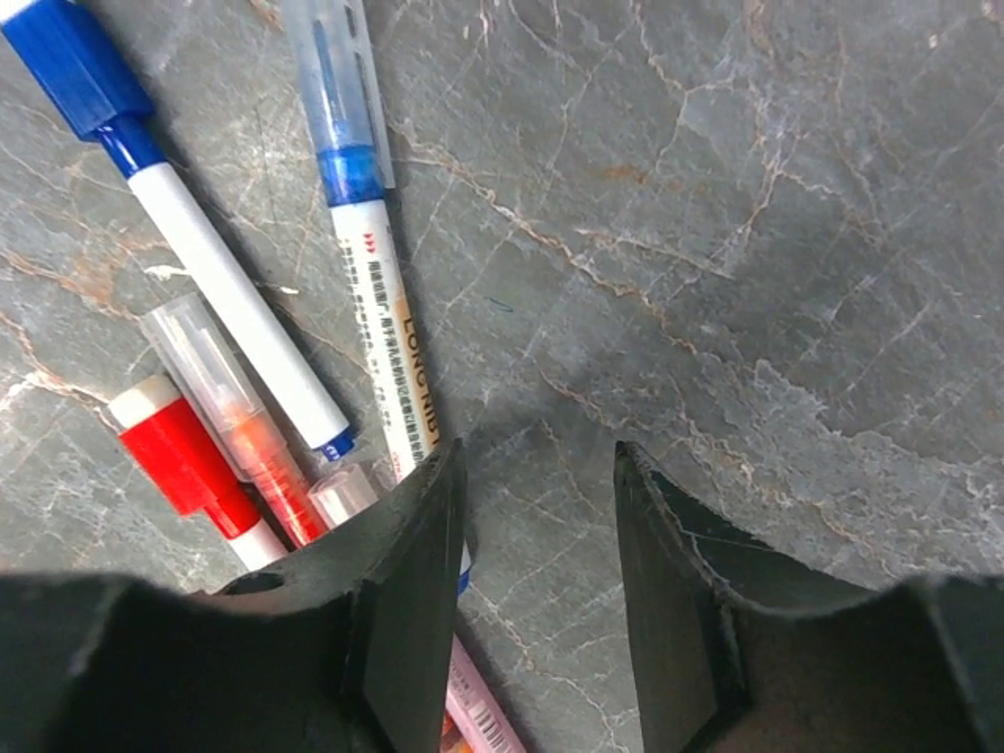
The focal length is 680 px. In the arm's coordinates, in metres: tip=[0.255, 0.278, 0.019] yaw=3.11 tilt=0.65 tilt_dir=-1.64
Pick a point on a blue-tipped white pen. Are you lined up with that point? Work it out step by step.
Blue-tipped white pen: pixel (54, 32)
Spot straight below the gripper: (539, 439)
Gap right in the image ≈ -0.091 m
Gap up in the image ≈ 0.085 m
Image right, in the arm's axes = (cos(yaw), sin(yaw)) = (cos(3.11), sin(3.11)) = (-1.000, 0.032)
Image up, in the arm's axes = (-sin(yaw), cos(yaw)) = (-0.032, -1.000)
Move = gap right × image right + gap up × image up = -0.091 × (-1.000, 0.032) + 0.085 × (-0.032, -1.000) = (0.088, -0.088) m
New position = tip + move = (0.255, 0.278) + (0.088, -0.088) = (0.343, 0.190) m
Distance to move = √(0.088² + (-0.088)²) = 0.124 m
Lined up (within 0.02 m)? 0.124 ≥ 0.02, so no
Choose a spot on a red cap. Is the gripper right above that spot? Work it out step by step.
Red cap: pixel (165, 438)
Spot straight below the gripper: (539, 439)
Gap right in the image ≈ -0.081 m
Gap up in the image ≈ 0.004 m
Image right, in the arm's axes = (cos(yaw), sin(yaw)) = (cos(3.11), sin(3.11)) = (-1.000, 0.032)
Image up, in the arm's axes = (-sin(yaw), cos(yaw)) = (-0.032, -1.000)
Move = gap right × image right + gap up × image up = -0.081 × (-1.000, 0.032) + 0.004 × (-0.032, -1.000) = (0.081, -0.007) m
New position = tip + move = (0.255, 0.278) + (0.081, -0.007) = (0.336, 0.271) m
Distance to move = √(0.081² + (-0.007)²) = 0.081 m
Lined up (within 0.02 m)? 0.081 ≥ 0.02, so no
